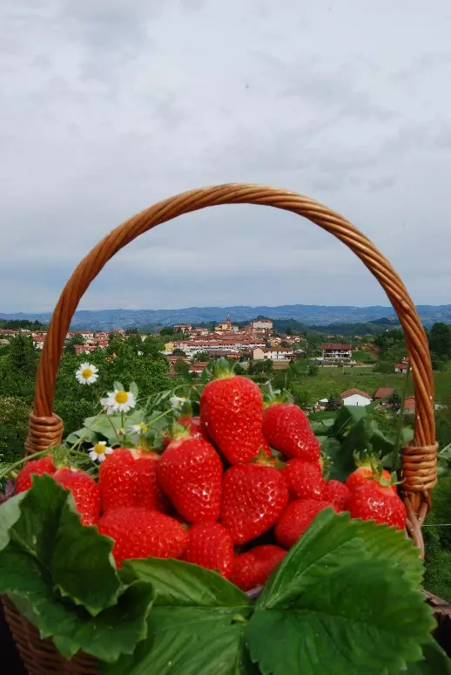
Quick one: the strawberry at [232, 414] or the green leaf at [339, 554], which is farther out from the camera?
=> the strawberry
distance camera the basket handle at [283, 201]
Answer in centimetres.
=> 55.0 cm
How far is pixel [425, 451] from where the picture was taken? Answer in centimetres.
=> 54.9 cm
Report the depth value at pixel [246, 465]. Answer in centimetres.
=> 50.6 cm
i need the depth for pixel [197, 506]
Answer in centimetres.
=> 48.5 cm
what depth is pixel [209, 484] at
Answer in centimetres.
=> 48.9 cm
